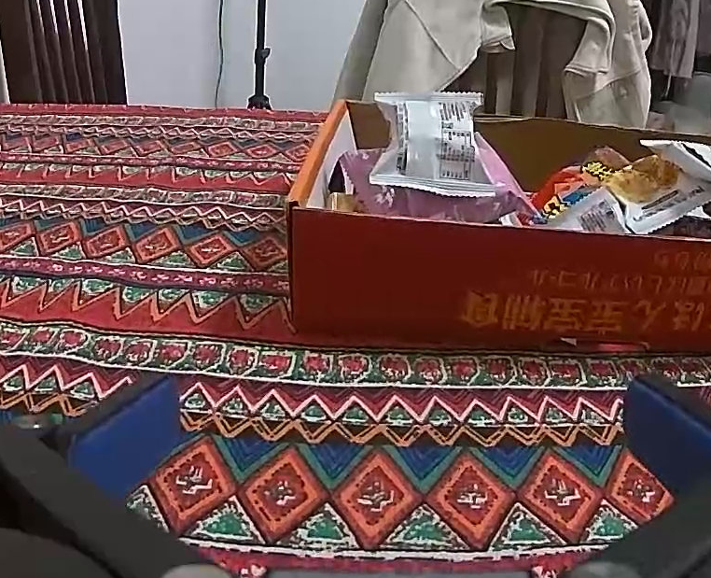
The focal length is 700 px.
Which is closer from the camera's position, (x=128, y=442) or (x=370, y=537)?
(x=128, y=442)

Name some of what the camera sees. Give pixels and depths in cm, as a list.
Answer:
- patterned red tabletop [54,295]: 37.6 cm
- orange cardboard box [557,295]: 33.8 cm

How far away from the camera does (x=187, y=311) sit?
0.374 meters

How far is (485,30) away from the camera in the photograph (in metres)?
1.195

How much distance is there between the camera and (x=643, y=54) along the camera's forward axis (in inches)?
47.03

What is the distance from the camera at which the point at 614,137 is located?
51.3 centimetres

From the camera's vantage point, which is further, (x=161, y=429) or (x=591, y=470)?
(x=591, y=470)

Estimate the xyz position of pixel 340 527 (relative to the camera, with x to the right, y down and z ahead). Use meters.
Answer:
(-0.007, 0.088, 0.248)

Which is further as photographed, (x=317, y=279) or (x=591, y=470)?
(x=317, y=279)

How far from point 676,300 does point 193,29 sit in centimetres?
153.3

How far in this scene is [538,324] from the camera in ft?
1.140

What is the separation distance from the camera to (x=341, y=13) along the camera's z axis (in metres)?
1.848

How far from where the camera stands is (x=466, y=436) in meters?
0.296

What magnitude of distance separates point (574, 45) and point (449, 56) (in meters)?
0.245

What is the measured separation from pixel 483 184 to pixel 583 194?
4.77 inches

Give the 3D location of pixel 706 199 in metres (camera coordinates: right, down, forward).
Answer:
(0.197, -0.047, 0.354)

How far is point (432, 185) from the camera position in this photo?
1.131 feet

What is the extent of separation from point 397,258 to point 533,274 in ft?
0.218
